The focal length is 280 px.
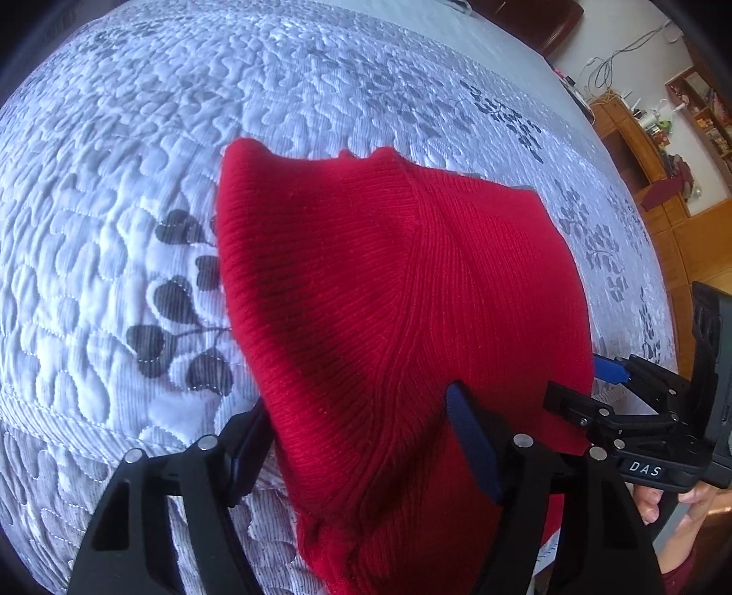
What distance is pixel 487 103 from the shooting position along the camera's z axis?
1.087 ft

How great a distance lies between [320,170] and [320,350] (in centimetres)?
9.2

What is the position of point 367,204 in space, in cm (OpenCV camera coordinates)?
(0.1, -5.3, 13.4)

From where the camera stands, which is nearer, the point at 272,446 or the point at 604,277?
the point at 272,446

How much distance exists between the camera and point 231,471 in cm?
6.4

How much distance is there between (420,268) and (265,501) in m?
0.129

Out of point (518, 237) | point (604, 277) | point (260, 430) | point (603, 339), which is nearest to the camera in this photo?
point (260, 430)

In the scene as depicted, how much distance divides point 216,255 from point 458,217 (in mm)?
133

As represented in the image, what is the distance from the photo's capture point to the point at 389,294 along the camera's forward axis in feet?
0.399

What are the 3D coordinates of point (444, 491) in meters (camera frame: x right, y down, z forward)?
(0.037, 0.084, 0.107)

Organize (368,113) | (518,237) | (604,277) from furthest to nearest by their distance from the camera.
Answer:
1. (604,277)
2. (368,113)
3. (518,237)

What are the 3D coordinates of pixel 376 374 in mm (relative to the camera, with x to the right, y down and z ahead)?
(4, 25, 108)

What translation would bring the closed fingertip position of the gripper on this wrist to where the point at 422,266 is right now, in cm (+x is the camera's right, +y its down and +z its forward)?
(2.8, -5.6, 0.1)

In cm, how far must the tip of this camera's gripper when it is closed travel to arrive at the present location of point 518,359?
8.6

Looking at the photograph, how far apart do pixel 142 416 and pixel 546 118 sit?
76.3 centimetres

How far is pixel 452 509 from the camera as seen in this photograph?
10.6 centimetres

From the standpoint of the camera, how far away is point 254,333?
90 mm

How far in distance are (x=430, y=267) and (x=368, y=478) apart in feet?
0.323

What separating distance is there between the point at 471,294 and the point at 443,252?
2.6 centimetres

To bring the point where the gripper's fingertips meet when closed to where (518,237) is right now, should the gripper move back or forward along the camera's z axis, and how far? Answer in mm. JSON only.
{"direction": "forward", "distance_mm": 34}

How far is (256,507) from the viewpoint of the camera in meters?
0.093

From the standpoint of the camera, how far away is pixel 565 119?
492 mm

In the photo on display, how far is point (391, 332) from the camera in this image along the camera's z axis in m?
0.116

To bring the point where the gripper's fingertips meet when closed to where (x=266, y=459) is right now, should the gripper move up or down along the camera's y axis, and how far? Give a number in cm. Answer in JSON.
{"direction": "down", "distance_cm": 2.9}

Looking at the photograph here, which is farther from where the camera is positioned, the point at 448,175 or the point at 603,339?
the point at 603,339

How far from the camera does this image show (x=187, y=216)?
4.58 inches
